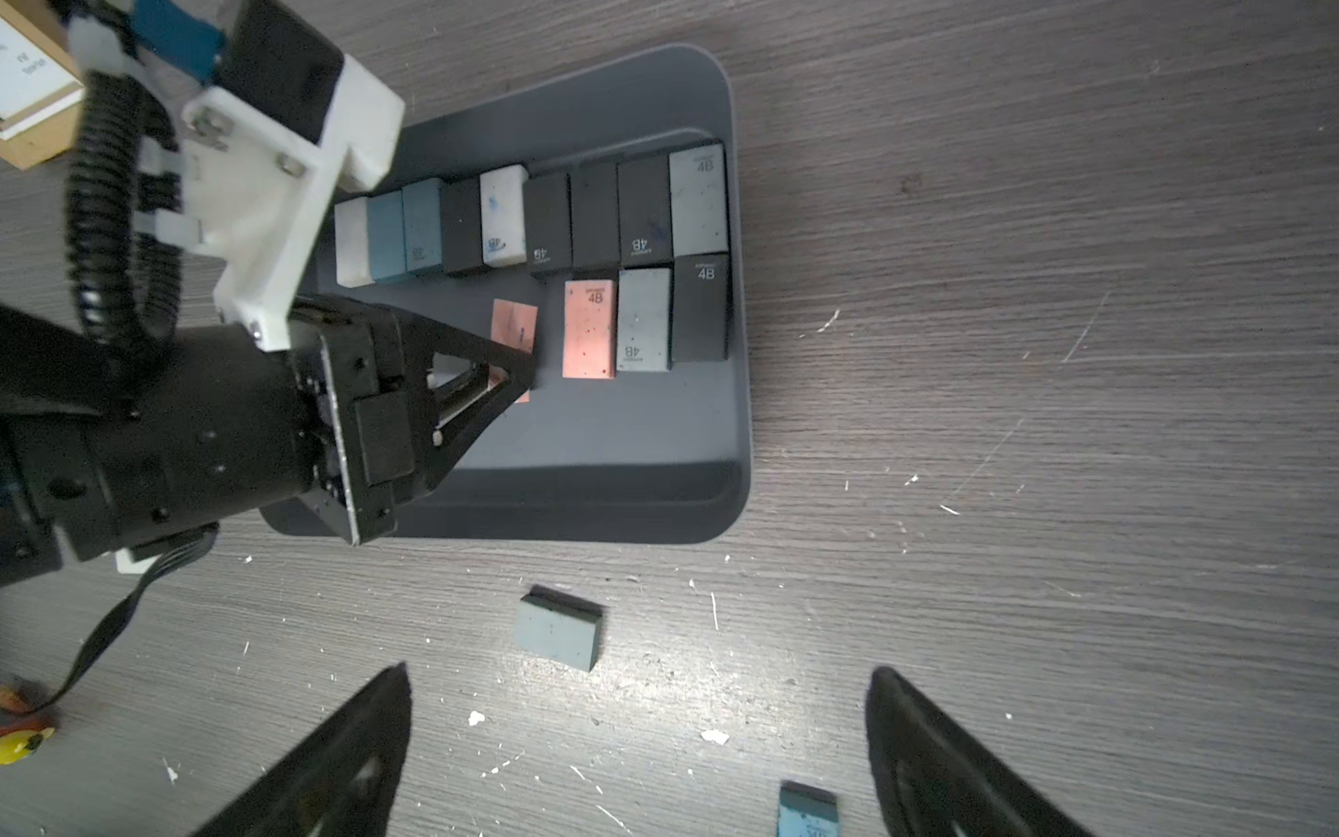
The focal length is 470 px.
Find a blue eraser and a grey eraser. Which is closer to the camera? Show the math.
Blue eraser: pixel (802, 809), depth ~ 20.9 cm
Grey eraser: pixel (555, 629), depth ~ 24.4 cm
Comparison: 20.9 < 24.4
Closer: blue eraser
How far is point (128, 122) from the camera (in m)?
0.11
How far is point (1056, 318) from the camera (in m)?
0.18
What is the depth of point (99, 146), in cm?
10.6
